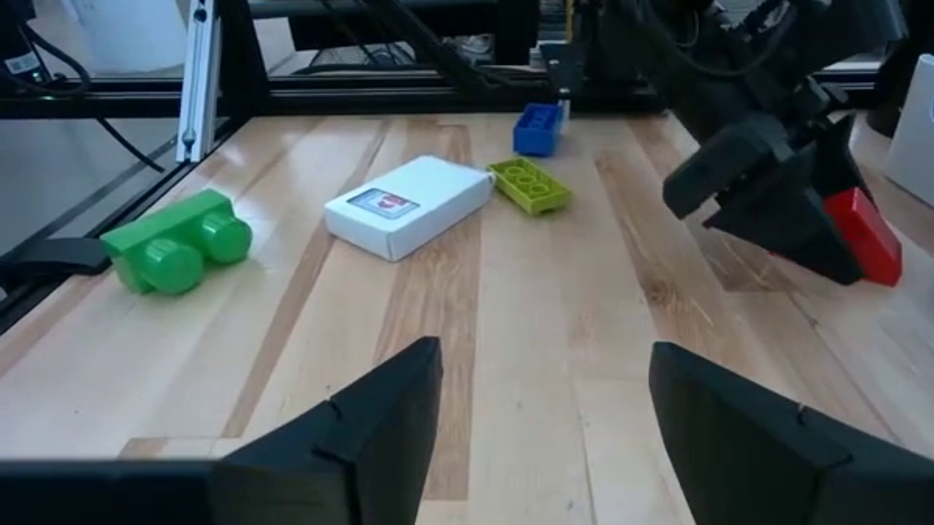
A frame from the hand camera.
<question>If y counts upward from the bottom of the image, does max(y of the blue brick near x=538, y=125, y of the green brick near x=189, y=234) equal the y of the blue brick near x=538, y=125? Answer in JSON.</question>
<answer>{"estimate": "yes"}</answer>
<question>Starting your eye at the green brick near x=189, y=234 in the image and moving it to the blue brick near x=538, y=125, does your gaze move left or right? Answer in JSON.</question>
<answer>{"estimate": "right"}</answer>
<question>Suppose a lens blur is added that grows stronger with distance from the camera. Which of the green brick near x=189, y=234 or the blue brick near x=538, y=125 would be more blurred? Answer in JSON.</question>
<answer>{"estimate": "the blue brick"}</answer>
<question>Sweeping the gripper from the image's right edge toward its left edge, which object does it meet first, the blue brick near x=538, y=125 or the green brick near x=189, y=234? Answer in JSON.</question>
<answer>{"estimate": "the blue brick"}</answer>
